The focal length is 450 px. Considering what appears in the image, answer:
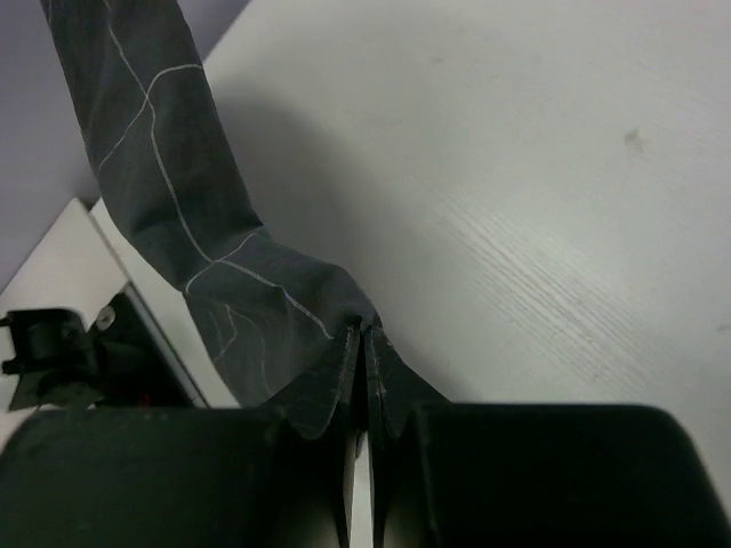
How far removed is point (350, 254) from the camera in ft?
1.40

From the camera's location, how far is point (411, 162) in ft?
1.38

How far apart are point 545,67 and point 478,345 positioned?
0.811 feet

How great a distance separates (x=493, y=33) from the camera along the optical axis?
0.42 m

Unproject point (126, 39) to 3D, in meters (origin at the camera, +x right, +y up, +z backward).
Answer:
(-0.142, 0.141, -0.268)

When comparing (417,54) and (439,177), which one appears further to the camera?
(417,54)

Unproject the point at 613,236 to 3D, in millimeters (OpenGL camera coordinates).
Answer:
(191, 27, -337)

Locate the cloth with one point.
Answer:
[171,160]

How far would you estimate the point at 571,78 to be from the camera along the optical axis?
0.38 meters

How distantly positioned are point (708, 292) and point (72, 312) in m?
0.54

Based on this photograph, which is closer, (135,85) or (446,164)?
(135,85)

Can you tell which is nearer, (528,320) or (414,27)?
(528,320)

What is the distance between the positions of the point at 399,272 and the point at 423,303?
0.119 feet

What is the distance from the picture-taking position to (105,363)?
44.7 centimetres

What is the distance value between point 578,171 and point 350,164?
20.8 cm

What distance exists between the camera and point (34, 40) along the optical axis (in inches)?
19.20

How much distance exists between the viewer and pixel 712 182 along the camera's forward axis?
1.046ft

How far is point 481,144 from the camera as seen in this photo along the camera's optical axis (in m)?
0.40
